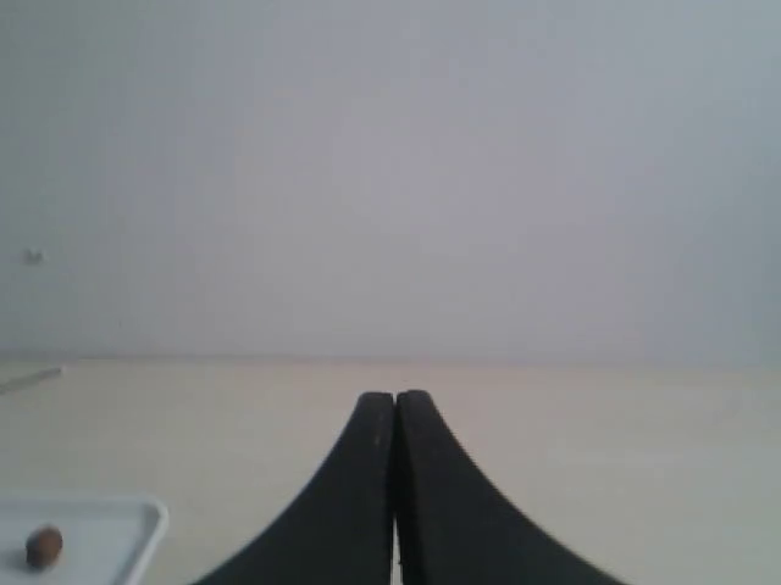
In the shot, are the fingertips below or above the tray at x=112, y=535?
In the shot, the fingertips are above the tray at x=112, y=535.
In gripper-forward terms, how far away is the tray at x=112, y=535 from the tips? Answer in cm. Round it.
Only counting the approach direction, the tray at x=112, y=535 is forward of the fingertip plane by 26 cm.
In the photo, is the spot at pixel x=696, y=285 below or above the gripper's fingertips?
In the photo, the spot at pixel x=696, y=285 is above the gripper's fingertips.
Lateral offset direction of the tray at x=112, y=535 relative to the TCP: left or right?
For alignment with the tray at x=112, y=535, the direction of travel is left.
